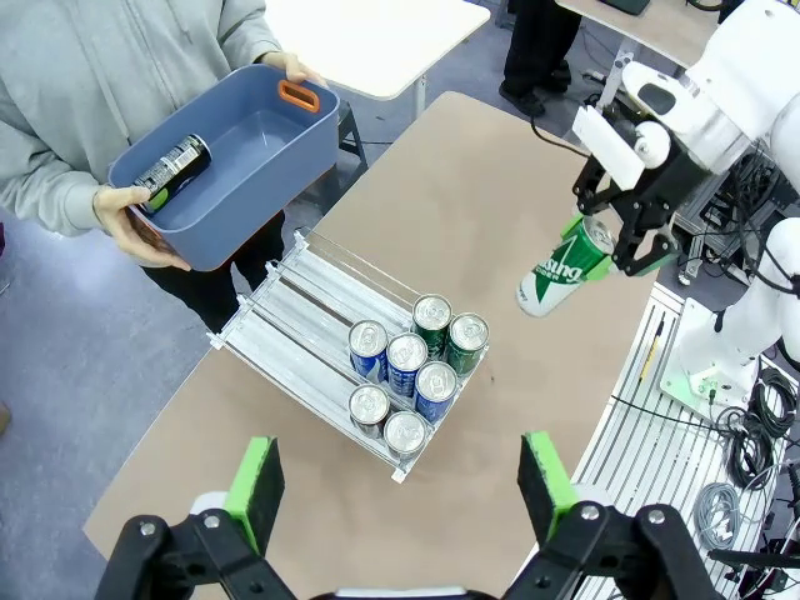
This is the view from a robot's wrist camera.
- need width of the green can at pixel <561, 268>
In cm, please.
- Roughly 4.6 cm
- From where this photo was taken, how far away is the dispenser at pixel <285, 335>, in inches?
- Roughly 27.9 in
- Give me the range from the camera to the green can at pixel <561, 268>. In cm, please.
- Roughly 46.2 cm
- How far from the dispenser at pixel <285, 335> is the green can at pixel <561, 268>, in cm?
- Roughly 44.4 cm
